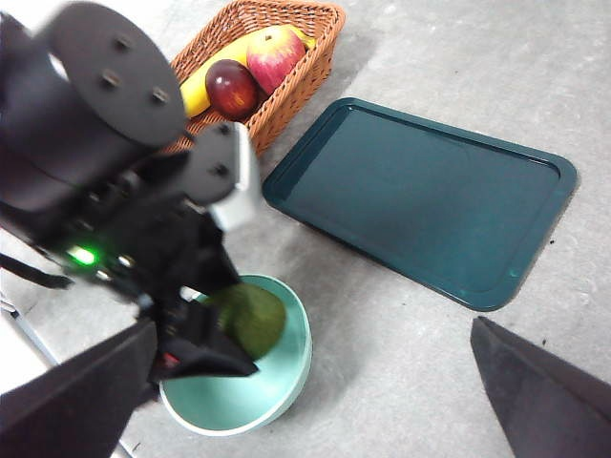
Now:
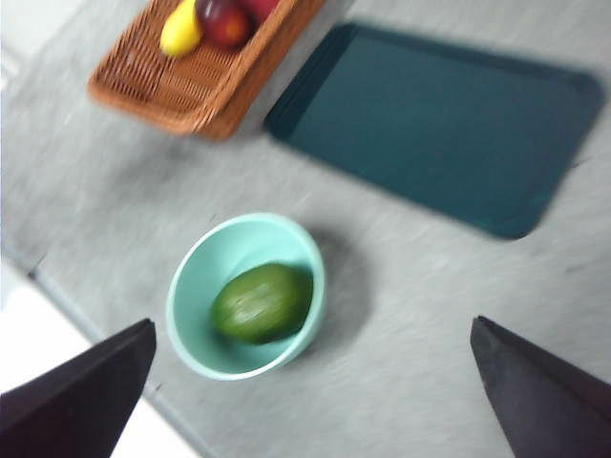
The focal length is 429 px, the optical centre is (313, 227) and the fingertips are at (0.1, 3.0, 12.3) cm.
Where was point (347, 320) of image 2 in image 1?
[329, 383]
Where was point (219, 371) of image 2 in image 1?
[203, 428]
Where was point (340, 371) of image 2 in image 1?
[319, 435]
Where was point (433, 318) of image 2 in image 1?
[412, 384]
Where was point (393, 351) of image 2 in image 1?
[373, 416]
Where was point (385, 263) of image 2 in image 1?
[368, 328]
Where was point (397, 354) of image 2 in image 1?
[376, 419]
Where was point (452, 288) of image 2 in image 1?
[430, 356]
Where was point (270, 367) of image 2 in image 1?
[252, 427]
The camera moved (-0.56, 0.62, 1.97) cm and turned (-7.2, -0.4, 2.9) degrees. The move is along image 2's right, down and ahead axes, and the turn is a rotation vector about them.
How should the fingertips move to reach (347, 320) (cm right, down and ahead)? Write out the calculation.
In image 1: (329, 383)
Lens distortion: small
Corrected for the turn = (329, 383) rotated by (7.2, 0.4, -2.9) degrees = (338, 323)
Parallax in x = 338 - 347 = -9 px, too small to triangulate
Estimated depth ≈ 32.8 cm
Right of the camera = (x - centre x) · depth / focal length = (347 - 313) · 32.8 / 429 = 2.6 cm
Down from the camera = (y - centre y) · depth / focal length = (320 - 227) · 32.8 / 429 = 7.1 cm
Offset = (right, down, depth) - fingertips = (2.6, 7.1, 32.8) - (0.1, 3.0, 12.3) = (2.5, 4.1, 20.5) cm
Between the fingers? no
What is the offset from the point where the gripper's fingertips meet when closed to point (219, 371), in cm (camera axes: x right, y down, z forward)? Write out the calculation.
In image 1: (203, 428)
Lens distortion: small
Corrected for the turn = (203, 428) rotated by (7.2, 0.4, -2.9) degrees = (220, 370)
Parallax in x = 220 - 219 = 1 px, too small to triangulate
Estimated depth ≈ 27.5 cm
Right of the camera = (x - centre x) · depth / focal length = (219 - 313) · 27.5 / 429 = -6.0 cm
Down from the camera = (y - centre y) · depth / focal length = (371 - 227) · 27.5 / 429 = 9.2 cm
Offset = (right, down, depth) - fingertips = (-6.0, 9.2, 27.5) - (0.1, 3.0, 12.3) = (-6.1, 6.2, 15.2) cm
Between the fingers? no
